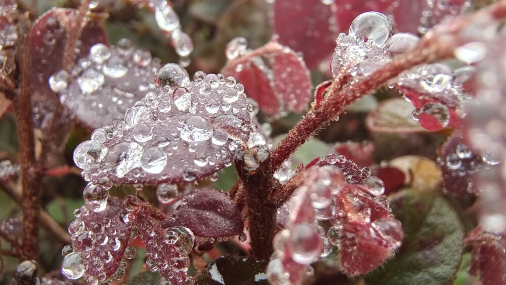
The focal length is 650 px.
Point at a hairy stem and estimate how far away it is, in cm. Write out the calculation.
Pixel: (28, 144)
Edge pixels: (22, 18), (32, 257)
Size in pixels = √((32 − 22)² + (257 − 18)²) = 239 px
True size ≈ 3.6 cm
Depth = focal length × true size ÷ size in pixels = 650 × 3.6 ÷ 239 = 9.8 cm
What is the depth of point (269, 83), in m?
0.11
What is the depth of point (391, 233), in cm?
7.4
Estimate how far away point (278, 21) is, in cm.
13.0
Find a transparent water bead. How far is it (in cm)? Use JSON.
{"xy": [371, 27], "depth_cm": 8.2}
